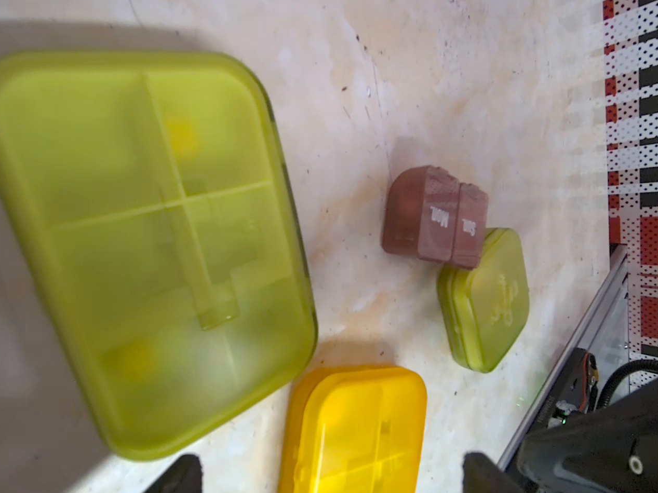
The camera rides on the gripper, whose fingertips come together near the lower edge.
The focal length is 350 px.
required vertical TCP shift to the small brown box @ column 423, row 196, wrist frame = Up 0.05 m
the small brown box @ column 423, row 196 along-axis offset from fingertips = 0.09 m
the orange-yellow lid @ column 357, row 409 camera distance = 0.14 m
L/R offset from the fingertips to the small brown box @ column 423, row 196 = Right 0.04 m
